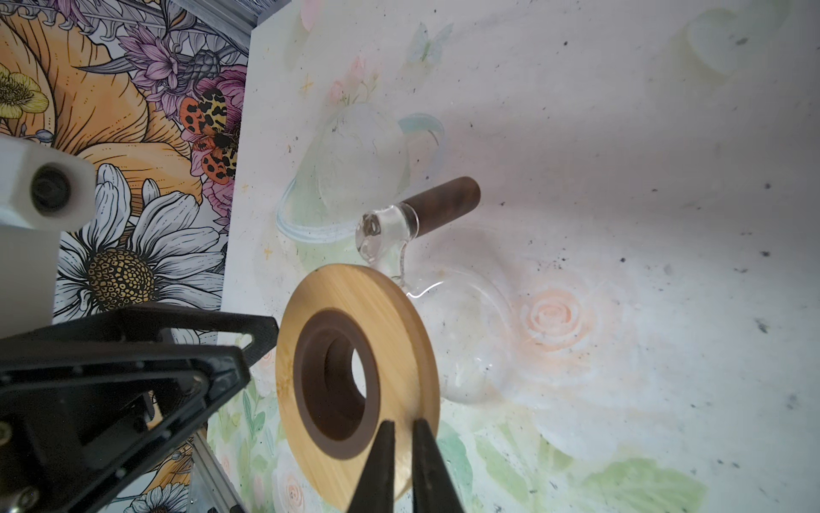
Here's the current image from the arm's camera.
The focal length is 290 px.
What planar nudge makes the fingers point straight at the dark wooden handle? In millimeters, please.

right: 25 millimetres, up: 46 millimetres

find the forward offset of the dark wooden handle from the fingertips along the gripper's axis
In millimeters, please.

about 100 millimetres

